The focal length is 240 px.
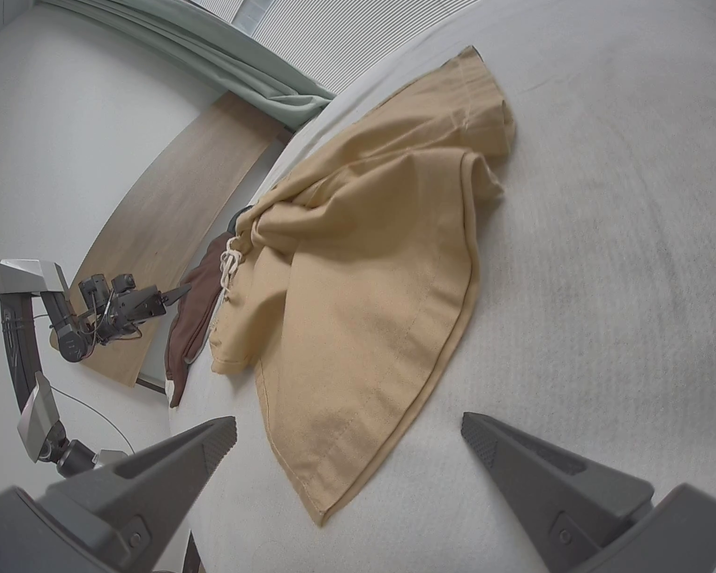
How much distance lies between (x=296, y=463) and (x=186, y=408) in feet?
1.202

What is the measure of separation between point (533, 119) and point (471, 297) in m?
0.119

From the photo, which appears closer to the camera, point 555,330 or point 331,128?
point 555,330

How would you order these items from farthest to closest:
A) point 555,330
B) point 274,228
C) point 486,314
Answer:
point 274,228 > point 486,314 > point 555,330

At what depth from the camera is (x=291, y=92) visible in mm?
989

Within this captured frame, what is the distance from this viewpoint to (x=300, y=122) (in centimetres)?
112.5

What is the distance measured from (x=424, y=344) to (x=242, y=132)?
140.8cm

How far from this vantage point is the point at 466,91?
0.150 meters

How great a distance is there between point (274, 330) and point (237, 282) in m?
0.189

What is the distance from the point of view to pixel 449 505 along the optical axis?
61 mm

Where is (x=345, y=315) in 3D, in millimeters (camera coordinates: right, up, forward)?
(-7, -16, 136)

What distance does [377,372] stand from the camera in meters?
0.109

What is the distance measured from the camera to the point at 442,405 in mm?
83

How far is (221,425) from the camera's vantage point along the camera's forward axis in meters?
0.075

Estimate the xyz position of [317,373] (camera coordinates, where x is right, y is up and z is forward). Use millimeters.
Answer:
(-22, -48, 127)

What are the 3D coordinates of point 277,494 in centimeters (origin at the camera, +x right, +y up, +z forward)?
(-4.8, -12.6, 11.3)

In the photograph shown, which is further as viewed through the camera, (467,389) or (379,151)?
(379,151)

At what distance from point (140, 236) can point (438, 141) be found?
3.596 feet

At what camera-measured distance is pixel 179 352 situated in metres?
0.415

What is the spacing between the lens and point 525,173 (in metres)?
0.101

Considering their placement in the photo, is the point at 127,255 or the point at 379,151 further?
the point at 127,255

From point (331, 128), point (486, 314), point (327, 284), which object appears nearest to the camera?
point (486, 314)

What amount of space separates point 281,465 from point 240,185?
122.3 centimetres
